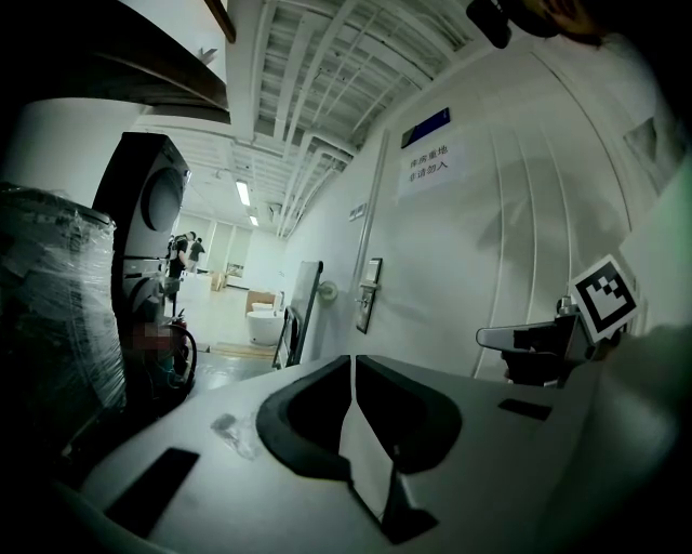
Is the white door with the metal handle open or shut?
The door appears to be shut.
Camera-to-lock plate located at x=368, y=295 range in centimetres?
69.3 cm
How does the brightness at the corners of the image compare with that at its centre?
The corners are considerably darker than the centre.
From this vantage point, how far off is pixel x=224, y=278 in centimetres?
456.0 cm
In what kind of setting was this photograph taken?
Indoors, in a white-walled room or corridor
